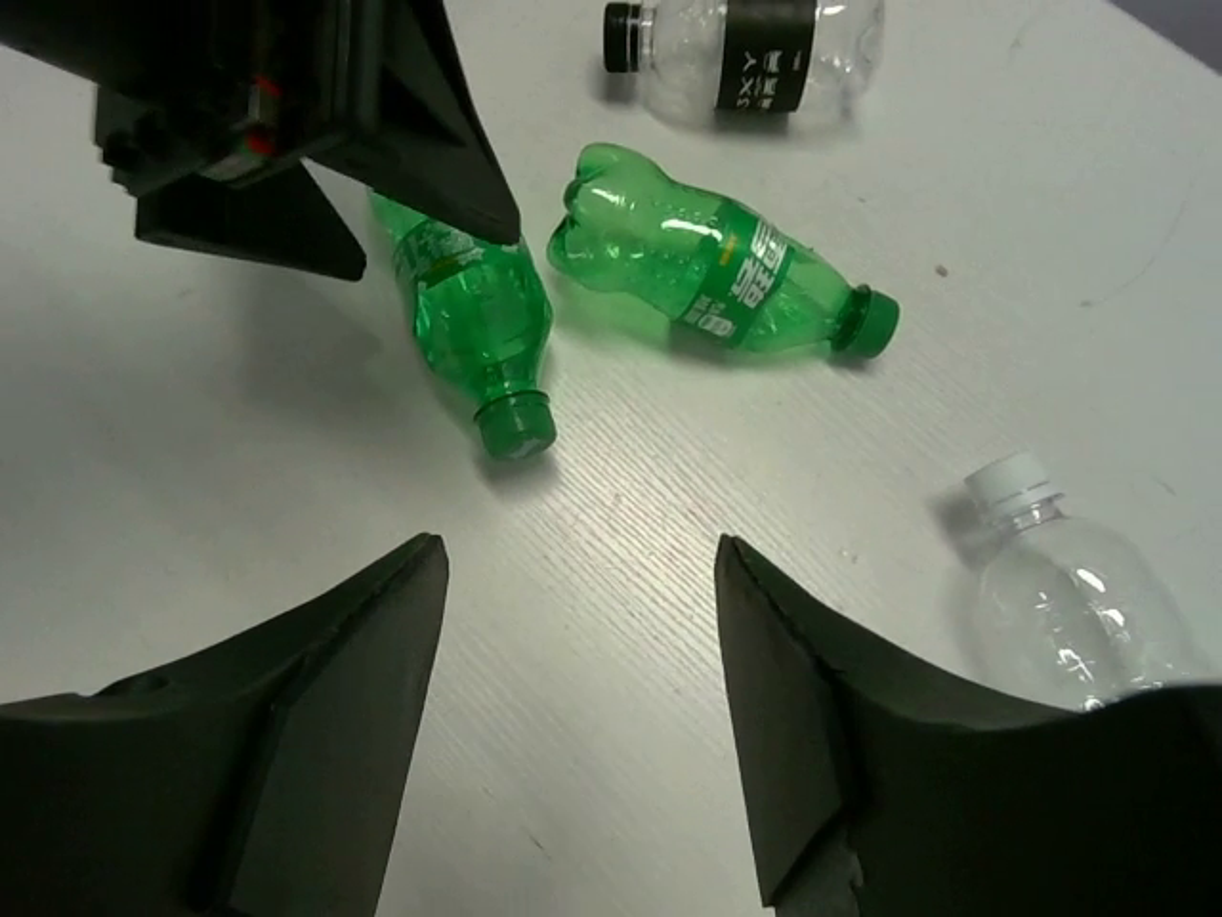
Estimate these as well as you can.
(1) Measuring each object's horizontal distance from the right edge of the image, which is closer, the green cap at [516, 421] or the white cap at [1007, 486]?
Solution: The white cap
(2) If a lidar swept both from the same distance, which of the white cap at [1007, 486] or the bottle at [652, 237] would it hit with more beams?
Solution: The bottle
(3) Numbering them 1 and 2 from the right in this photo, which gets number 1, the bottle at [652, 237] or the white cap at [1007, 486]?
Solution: The white cap
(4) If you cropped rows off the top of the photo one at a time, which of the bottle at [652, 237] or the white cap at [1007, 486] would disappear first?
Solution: The bottle
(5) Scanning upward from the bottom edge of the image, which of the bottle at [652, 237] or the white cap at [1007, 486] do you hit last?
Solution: The bottle
